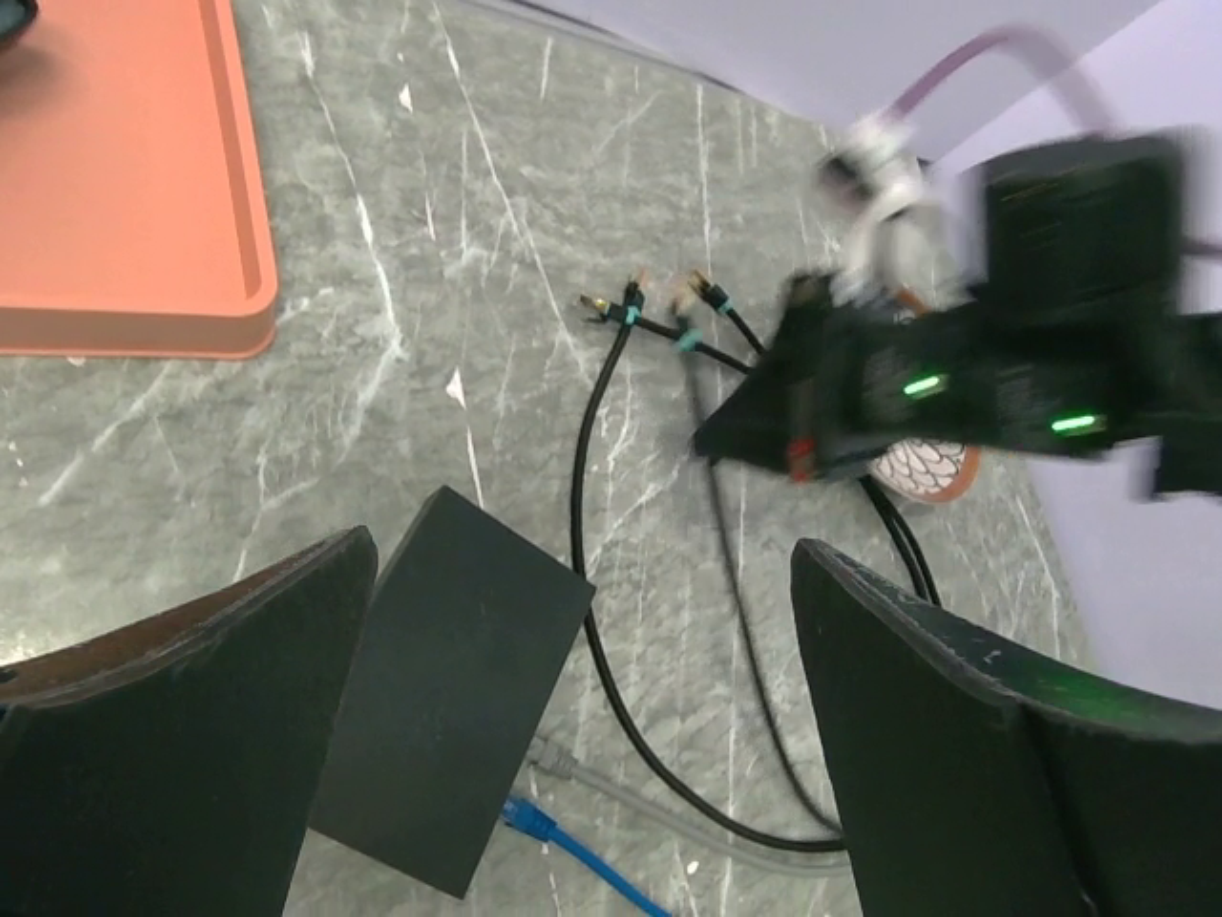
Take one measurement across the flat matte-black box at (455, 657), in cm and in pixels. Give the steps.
Physical span ≈ 15.7 cm
Edge pixels: (370, 856), (511, 530)
Span in the image = √((511 − 370)² + (856 − 530)²) = 355 px
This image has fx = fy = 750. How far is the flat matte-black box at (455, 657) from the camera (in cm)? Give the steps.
Distance = focal length × physical span ÷ span in the image = 750 × 15.7 ÷ 355 = 33.2 cm
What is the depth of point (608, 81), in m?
0.578
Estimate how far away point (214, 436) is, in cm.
34.5
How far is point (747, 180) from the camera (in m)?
0.637
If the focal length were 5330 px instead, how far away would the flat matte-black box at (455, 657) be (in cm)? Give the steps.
Distance = focal length × physical span ÷ span in the image = 5330 × 15.7 ÷ 355 = 235.7 cm
